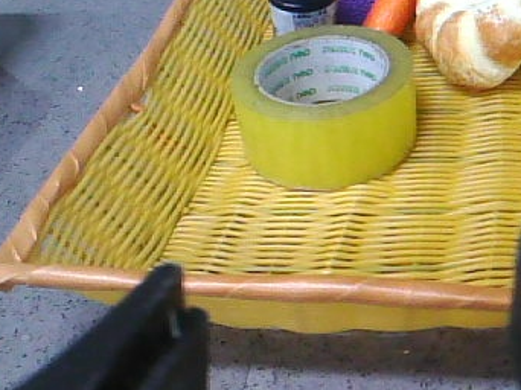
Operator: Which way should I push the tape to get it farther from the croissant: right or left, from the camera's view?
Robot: left
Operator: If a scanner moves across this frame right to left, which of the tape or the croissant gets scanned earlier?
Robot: the croissant
